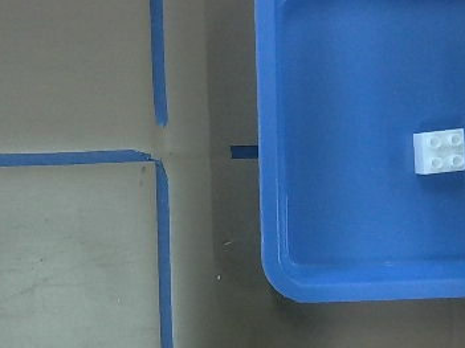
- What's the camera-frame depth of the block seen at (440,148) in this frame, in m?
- about 0.474m
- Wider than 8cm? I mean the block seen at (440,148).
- no
